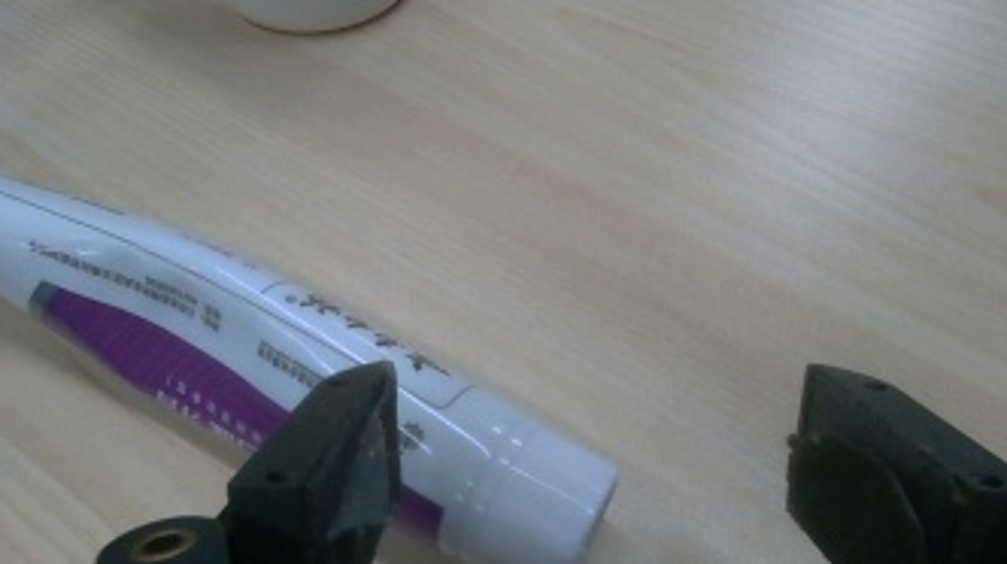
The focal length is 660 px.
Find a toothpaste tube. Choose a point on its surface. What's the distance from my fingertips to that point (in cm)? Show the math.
Where the fingertips would meet: at (588, 399), depth ≈ 11.2 cm
Toothpaste tube: at (222, 338), depth ≈ 12.7 cm
Ahead = object depth − fingertip depth = 12.7 − 11.2 = 1.5 cm
Right of the fingertips ≈ -6.9 cm
Down from the fingertips ≈ -1.1 cm
Distance = √(ahead² + right² + down²) = √(1.5² + (-6.9)² + (-1.1)²) = 7.1 cm
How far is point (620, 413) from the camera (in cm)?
14.9
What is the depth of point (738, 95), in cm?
20.3
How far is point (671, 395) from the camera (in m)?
0.151
